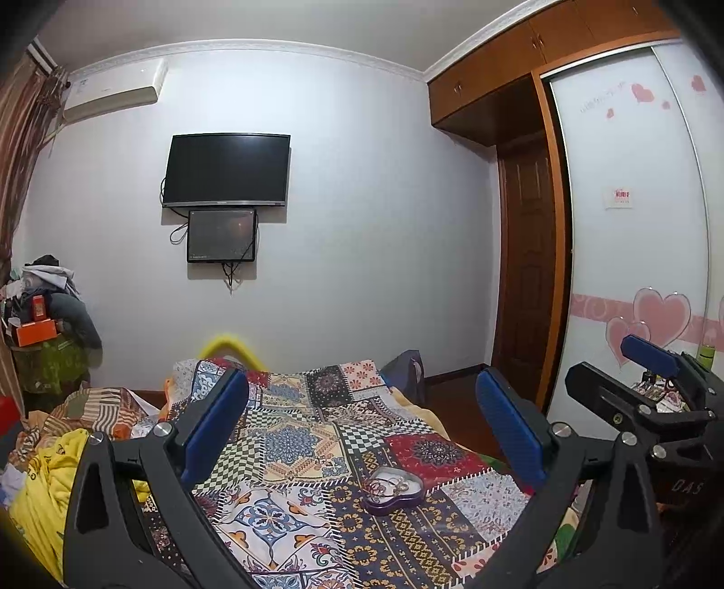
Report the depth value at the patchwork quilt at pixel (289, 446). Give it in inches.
From the viewpoint of this photo, the patchwork quilt at pixel (289, 446) is 20.2 inches away.
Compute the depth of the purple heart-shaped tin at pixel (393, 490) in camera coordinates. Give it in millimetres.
From the lens, the purple heart-shaped tin at pixel (393, 490) is about 376 millimetres away.
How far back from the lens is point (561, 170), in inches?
The camera is separated from point (561, 170) by 37.6 inches.
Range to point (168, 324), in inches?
In camera coordinates, point (168, 324) has a depth of 52.6 inches.
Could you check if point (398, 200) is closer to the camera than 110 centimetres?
No
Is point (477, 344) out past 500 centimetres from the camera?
No
